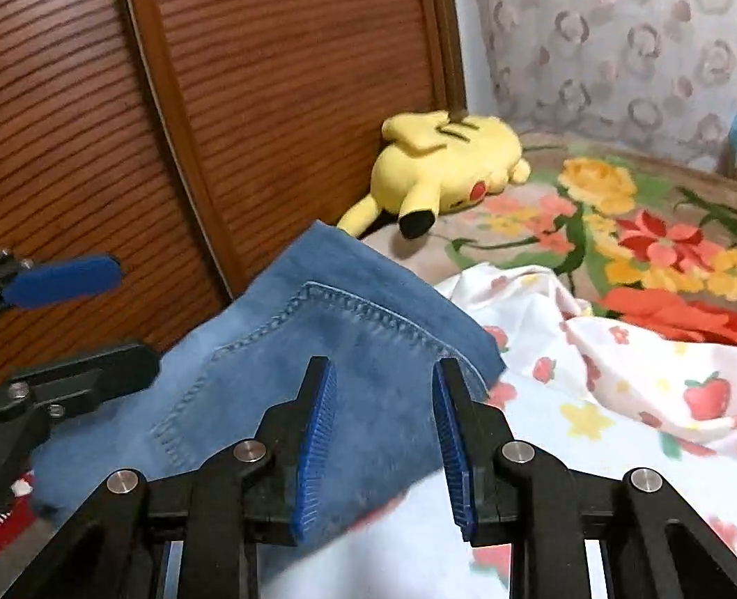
Of the wooden wardrobe door located at (249, 16) and point (103, 118), which one is farther from the camera? Reply in plain English.
Between point (103, 118) and the wooden wardrobe door located at (249, 16), the one lying at greater depth is the wooden wardrobe door located at (249, 16).
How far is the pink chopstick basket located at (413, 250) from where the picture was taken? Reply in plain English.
I can't spot any pink chopstick basket.
